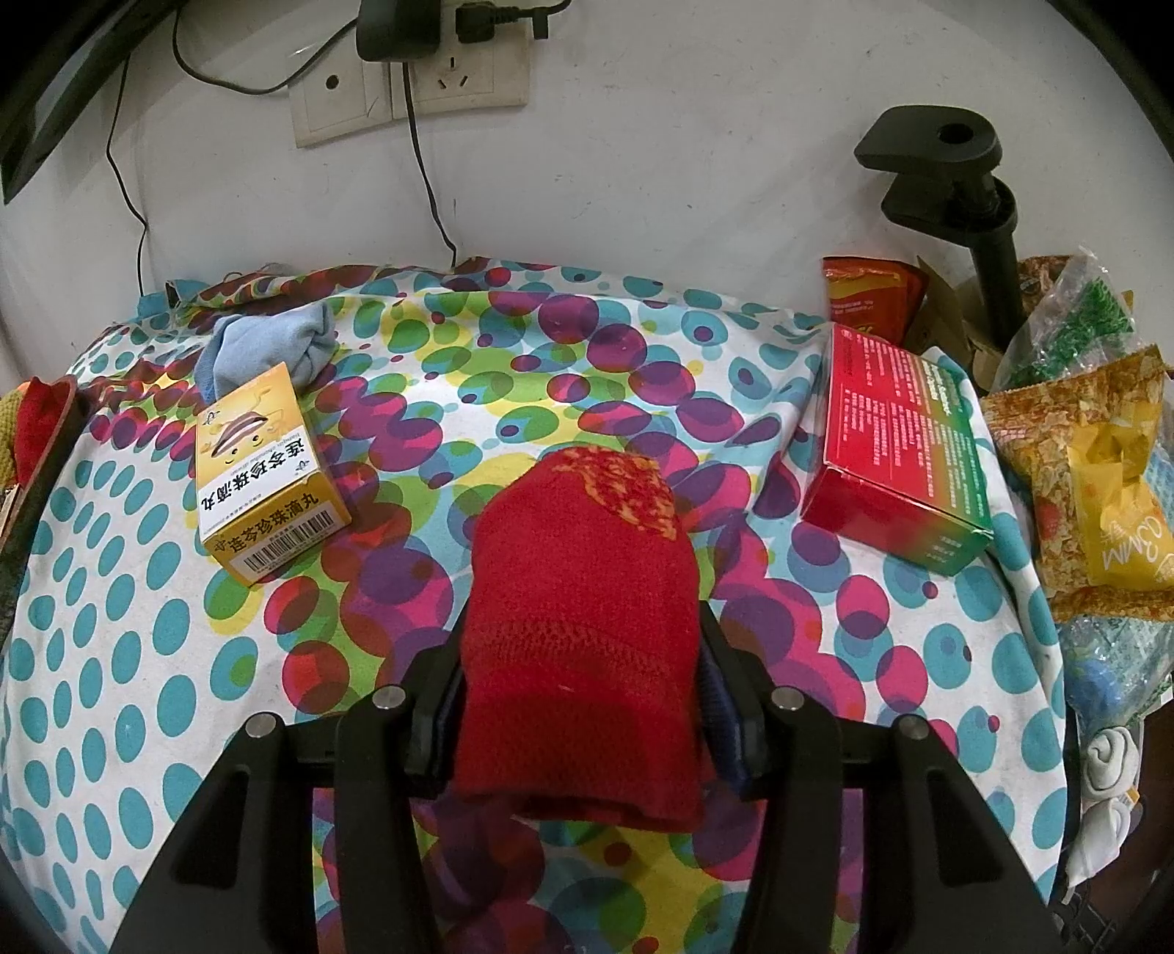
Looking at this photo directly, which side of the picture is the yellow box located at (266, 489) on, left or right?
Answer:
Left
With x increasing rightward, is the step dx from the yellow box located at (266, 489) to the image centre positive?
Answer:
Yes
